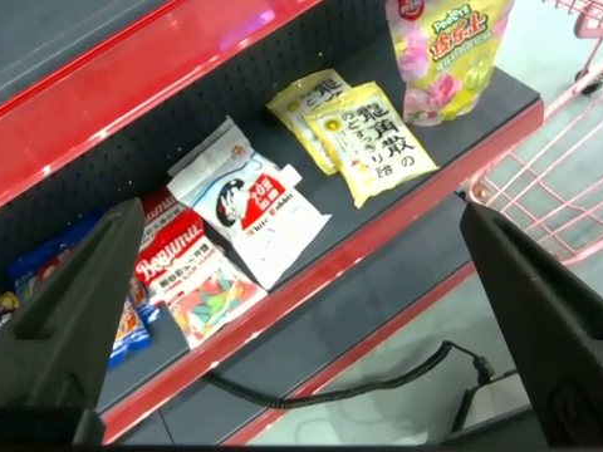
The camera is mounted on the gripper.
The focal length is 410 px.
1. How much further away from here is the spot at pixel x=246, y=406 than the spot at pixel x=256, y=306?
approx. 0.312 meters
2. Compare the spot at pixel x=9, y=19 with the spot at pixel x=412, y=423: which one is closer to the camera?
the spot at pixel x=9, y=19
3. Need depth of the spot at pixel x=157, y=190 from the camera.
approx. 0.665 meters
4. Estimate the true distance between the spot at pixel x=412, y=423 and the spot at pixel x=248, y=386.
approx. 0.377 meters
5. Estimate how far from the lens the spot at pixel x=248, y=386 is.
approx. 0.906 meters
